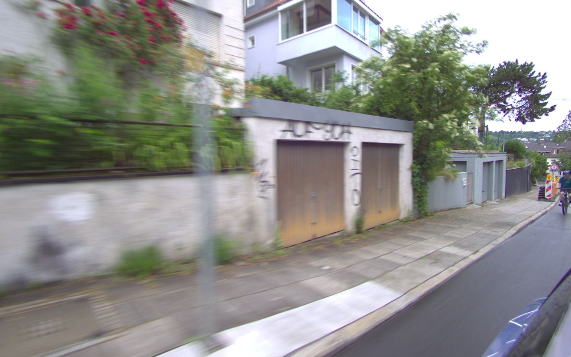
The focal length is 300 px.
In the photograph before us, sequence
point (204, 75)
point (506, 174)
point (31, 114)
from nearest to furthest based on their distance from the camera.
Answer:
1. point (204, 75)
2. point (31, 114)
3. point (506, 174)

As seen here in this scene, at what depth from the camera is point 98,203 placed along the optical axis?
3.42 meters

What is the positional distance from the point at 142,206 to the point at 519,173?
26.9 metres

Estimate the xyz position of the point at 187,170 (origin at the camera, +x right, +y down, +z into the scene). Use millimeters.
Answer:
(-1320, -56, 4122)

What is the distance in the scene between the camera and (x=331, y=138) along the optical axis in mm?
6248

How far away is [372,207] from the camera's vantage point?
770cm

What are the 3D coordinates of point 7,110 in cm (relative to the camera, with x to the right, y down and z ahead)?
(-278, -63, 299)

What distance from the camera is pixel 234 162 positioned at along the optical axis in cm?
485

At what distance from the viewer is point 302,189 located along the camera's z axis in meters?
5.91

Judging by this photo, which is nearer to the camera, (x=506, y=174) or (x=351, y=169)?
(x=351, y=169)

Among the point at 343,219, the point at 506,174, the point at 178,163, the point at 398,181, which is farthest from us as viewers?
the point at 506,174

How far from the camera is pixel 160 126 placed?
14.0 feet

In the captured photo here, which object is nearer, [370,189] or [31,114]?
[31,114]

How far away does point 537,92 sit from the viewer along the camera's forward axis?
111ft

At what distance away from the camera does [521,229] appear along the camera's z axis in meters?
8.05

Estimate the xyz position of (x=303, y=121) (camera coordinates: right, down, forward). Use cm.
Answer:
(42, -99, 569)

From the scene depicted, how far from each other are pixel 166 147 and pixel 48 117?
59.2 inches

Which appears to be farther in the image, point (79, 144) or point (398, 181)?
point (398, 181)

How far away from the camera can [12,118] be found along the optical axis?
115 inches

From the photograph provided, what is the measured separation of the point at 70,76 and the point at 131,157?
1.13 meters

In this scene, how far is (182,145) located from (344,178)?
12.6 feet

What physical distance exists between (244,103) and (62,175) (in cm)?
284

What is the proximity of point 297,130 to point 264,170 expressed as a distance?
1077 mm
